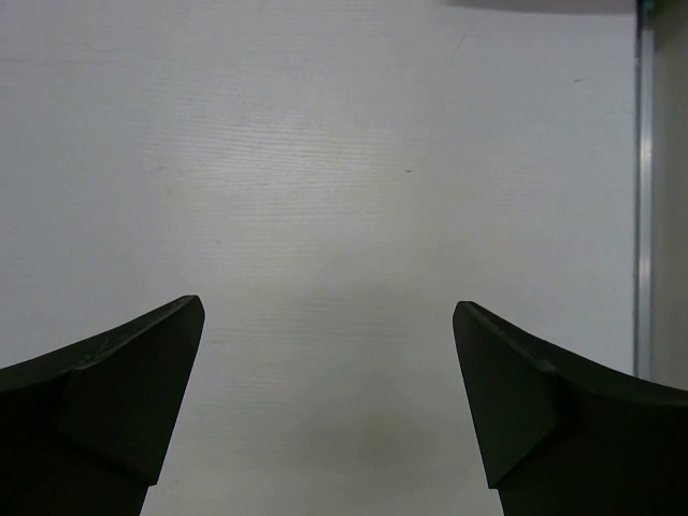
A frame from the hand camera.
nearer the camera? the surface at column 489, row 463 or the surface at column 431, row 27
The surface at column 489, row 463
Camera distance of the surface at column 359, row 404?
0.346 m
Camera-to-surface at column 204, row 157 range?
0.348 m
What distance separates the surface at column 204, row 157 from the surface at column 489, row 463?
0.315 m
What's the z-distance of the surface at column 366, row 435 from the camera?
0.346 m
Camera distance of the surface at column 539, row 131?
0.353 m
